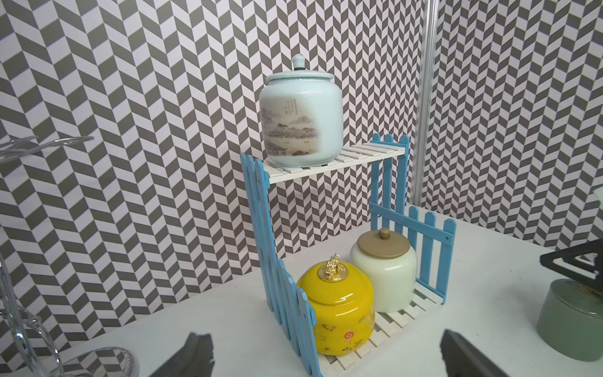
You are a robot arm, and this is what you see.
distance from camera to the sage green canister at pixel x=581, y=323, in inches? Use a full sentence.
In camera coordinates, the sage green canister at pixel x=581, y=323 has a depth of 12.0 inches.
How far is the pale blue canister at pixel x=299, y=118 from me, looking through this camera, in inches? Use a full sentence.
The scene depth at the pale blue canister at pixel x=299, y=118 is 12.6 inches.
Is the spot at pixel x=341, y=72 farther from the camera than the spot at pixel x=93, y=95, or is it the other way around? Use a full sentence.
Of the pair the spot at pixel x=341, y=72 and the spot at pixel x=93, y=95, the one farther out is the spot at pixel x=341, y=72.
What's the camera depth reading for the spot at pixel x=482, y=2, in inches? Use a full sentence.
The distance from the camera to the spot at pixel x=482, y=2 is 26.5 inches.
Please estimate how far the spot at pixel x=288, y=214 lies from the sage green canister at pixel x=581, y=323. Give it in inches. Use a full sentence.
From the spot at pixel x=288, y=214 to the sage green canister at pixel x=581, y=323 it is 22.3 inches.
